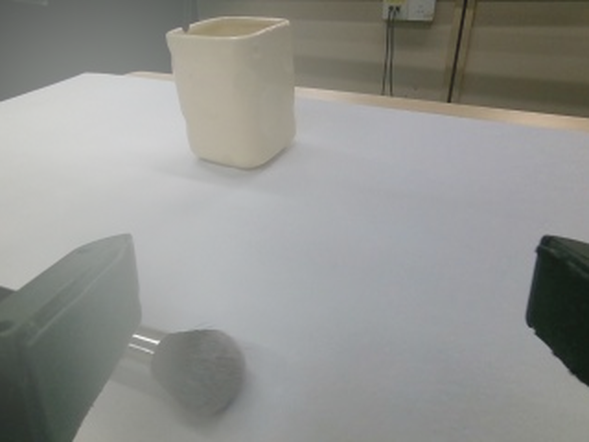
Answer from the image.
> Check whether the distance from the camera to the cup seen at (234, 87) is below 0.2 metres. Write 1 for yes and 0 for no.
0
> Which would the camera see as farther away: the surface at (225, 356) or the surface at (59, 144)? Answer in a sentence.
Between the surface at (225, 356) and the surface at (59, 144), the one lying at greater depth is the surface at (59, 144).
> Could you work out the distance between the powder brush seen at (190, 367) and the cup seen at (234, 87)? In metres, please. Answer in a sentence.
The distance separating the powder brush seen at (190, 367) and the cup seen at (234, 87) is roughly 0.21 metres.
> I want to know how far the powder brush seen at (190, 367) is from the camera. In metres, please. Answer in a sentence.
The camera sees the powder brush seen at (190, 367) at a depth of 0.16 metres.
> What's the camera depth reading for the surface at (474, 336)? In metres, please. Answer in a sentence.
The camera is separated from the surface at (474, 336) by 0.20 metres.
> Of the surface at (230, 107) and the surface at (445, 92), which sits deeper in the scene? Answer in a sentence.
Looking at the surface at (230, 107) and the surface at (445, 92), the one further back is the surface at (445, 92).
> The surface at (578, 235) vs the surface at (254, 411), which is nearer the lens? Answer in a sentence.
Comparing the surface at (578, 235) with the surface at (254, 411), the nearer to the camera is the surface at (254, 411).
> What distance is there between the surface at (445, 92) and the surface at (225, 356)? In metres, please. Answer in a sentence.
The surface at (445, 92) and the surface at (225, 356) sit about 1.50 metres from each other.
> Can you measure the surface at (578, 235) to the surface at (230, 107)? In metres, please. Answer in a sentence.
The Euclidean distance from the surface at (578, 235) to the surface at (230, 107) measures 0.26 metres.
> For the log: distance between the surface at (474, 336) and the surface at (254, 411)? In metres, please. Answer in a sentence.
The surface at (254, 411) lies at a distance from the surface at (474, 336) of about 0.11 metres.
